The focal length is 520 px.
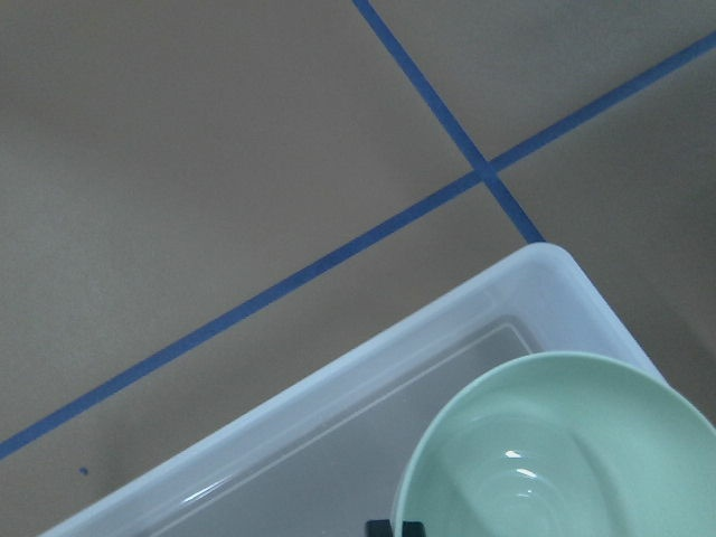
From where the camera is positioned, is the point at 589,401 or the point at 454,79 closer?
the point at 589,401

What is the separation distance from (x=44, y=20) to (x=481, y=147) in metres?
0.378

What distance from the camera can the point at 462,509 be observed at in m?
0.225

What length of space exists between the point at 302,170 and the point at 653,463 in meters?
0.267

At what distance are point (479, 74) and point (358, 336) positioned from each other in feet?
0.662

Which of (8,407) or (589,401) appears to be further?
(8,407)

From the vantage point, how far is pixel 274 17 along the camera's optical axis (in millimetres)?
401

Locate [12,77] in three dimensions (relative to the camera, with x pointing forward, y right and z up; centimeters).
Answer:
(42.1, -28.2, 15.8)

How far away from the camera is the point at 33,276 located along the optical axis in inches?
14.60

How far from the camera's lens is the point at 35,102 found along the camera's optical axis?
41.1 centimetres

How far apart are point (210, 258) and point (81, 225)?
0.105m

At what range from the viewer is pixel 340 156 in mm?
363

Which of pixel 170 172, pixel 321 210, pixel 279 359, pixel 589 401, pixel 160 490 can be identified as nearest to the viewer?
pixel 589 401

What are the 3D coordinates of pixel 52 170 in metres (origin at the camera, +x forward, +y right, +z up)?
(0.392, -0.232, 0.076)

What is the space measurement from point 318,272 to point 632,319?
194 millimetres

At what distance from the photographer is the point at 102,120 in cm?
39.7

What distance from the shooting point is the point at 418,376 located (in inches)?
12.35

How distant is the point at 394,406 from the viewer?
31.1 centimetres

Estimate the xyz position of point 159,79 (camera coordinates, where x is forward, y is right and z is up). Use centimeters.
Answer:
(40.0, -15.3, 14.7)

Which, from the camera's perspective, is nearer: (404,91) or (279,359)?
(279,359)

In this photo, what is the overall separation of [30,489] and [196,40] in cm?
34.0

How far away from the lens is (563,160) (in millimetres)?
340

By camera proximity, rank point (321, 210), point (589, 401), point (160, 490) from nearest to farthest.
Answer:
point (589, 401)
point (160, 490)
point (321, 210)
